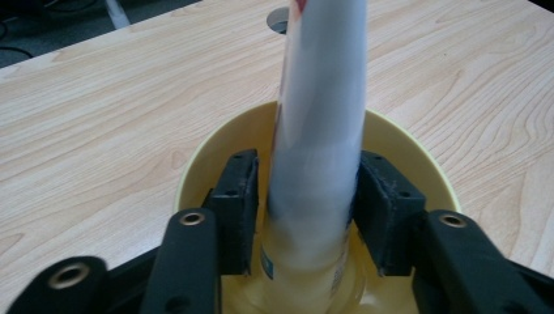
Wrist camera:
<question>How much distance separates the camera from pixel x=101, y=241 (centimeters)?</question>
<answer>Approximately 17.7 centimeters</answer>
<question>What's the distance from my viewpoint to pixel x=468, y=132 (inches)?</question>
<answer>Approximately 8.9 inches</answer>
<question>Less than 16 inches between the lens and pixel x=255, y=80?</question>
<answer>Yes</answer>
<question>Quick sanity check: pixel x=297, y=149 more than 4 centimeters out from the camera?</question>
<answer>Yes</answer>
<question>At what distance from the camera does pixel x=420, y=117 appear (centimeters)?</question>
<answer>Approximately 23.3 centimeters</answer>
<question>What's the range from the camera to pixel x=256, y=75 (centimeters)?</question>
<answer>Approximately 25.6 centimeters</answer>
